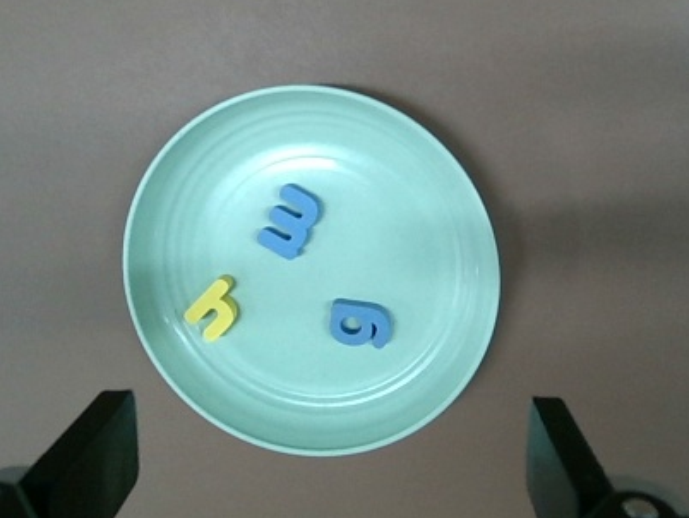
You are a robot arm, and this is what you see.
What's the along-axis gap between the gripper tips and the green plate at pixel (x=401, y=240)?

19.3 cm.

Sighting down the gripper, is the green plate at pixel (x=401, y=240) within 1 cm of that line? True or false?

False.

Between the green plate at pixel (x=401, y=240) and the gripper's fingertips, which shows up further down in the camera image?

The gripper's fingertips.

